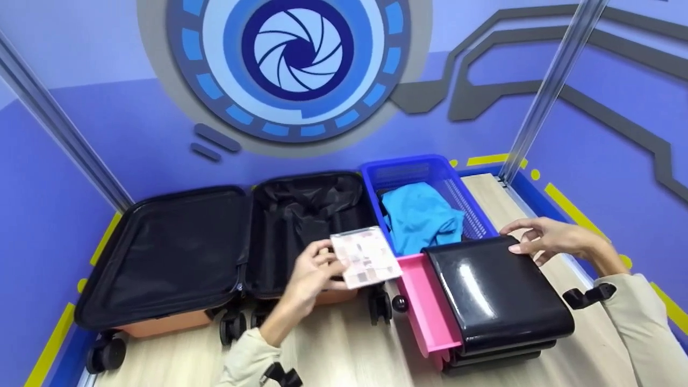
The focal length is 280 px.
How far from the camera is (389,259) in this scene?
52.1 centimetres

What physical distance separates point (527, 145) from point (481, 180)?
6.62 inches

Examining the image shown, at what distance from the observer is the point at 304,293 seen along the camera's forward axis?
0.435 meters

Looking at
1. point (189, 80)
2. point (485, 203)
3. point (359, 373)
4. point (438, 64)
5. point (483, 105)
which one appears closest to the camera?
point (359, 373)

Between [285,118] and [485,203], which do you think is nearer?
[285,118]

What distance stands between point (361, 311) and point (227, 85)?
0.604 m

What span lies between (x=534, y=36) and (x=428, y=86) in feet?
0.870

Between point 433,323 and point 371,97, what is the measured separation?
0.535 m

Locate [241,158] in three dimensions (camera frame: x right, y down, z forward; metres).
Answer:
(-0.277, -0.085, 0.802)

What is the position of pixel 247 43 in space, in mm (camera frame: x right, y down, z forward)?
(-194, -306, 599)

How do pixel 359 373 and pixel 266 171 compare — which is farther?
pixel 266 171

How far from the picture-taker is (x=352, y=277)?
489 millimetres

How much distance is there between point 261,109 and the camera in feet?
2.324

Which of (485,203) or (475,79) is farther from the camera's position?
(485,203)

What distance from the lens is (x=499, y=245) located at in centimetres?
55.5

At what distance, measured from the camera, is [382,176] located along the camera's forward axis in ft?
2.937

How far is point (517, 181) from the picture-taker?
985mm

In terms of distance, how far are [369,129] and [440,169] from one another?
0.852 feet

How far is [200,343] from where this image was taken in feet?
2.027

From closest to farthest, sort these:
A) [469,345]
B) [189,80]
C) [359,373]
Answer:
[469,345] → [359,373] → [189,80]

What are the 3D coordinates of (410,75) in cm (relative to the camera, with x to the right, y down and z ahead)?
(17.7, -28.2, 71.2)

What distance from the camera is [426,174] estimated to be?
2.960 feet

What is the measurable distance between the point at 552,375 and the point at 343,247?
484 millimetres
